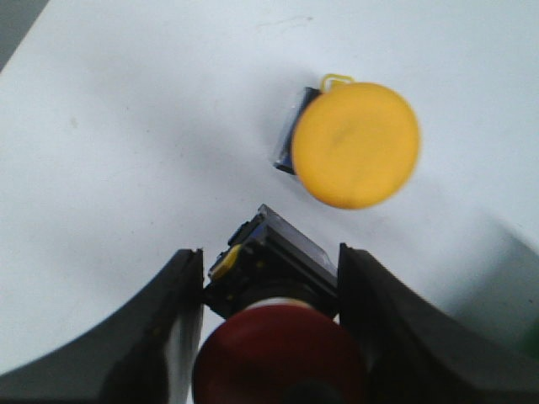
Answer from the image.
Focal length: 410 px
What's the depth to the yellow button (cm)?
11.5 cm
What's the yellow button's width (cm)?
3.6 cm
